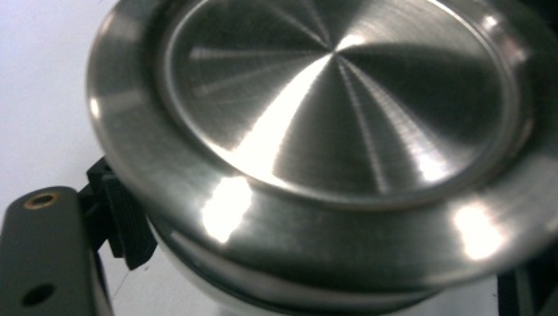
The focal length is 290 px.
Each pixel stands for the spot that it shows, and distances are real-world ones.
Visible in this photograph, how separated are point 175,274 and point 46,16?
26.7cm

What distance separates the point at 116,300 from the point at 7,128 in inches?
5.91

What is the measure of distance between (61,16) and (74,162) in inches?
6.43

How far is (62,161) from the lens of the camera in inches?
7.41

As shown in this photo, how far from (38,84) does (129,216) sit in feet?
0.69

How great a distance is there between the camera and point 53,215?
0.07 m

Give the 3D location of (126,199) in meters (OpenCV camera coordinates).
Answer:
(-0.043, 0.012, 0.080)

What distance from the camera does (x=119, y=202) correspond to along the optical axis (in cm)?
7.9

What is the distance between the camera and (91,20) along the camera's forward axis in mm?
259

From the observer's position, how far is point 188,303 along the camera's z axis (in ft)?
0.50

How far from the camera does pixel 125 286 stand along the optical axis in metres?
0.15

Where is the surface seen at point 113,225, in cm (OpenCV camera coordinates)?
(-4.9, 2.0, 8.3)

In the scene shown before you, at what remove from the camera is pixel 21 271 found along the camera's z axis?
0.06m

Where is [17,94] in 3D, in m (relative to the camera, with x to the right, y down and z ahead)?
(-0.197, -0.048, 0.214)

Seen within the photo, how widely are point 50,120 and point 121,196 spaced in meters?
0.18

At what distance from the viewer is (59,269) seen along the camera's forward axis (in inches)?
2.25

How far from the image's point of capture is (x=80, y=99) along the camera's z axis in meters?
0.21
